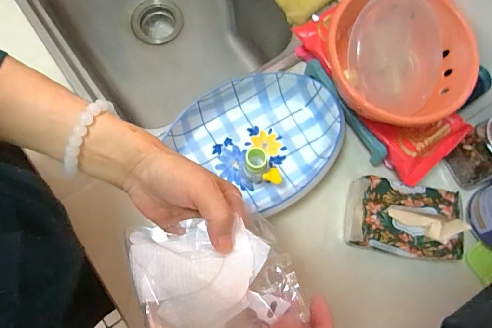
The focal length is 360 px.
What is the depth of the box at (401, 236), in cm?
46.5
